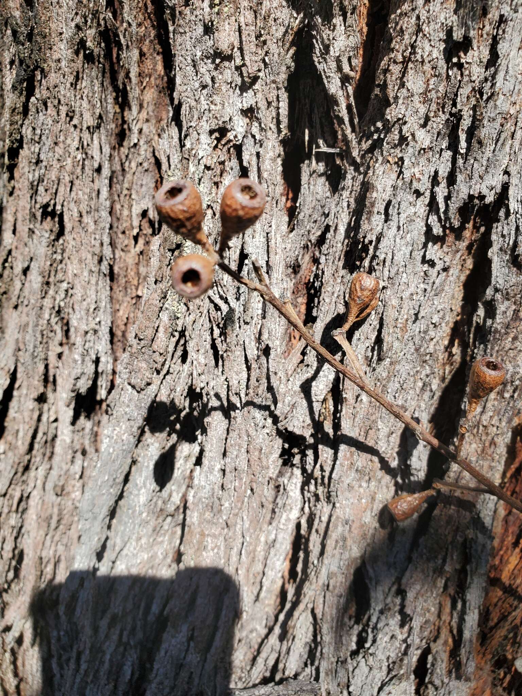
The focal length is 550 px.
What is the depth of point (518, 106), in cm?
14.1
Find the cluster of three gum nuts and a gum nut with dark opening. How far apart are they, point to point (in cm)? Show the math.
Cluster of three gum nuts: pixel (191, 228), depth ≈ 10.4 cm
Gum nut with dark opening: pixel (181, 209), depth ≈ 10.0 cm
Gap across the image ≈ 0.3 cm
Depth gap = 10.4 − 10.0 = 0.4 cm
Total distance = √(gap across the image² + depth gap²) = √(0.3² + 0.4²) = 0.5 cm
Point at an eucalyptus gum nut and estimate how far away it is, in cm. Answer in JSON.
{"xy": [240, 208], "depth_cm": 10.1}
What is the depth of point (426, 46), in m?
0.142
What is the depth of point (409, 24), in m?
0.142
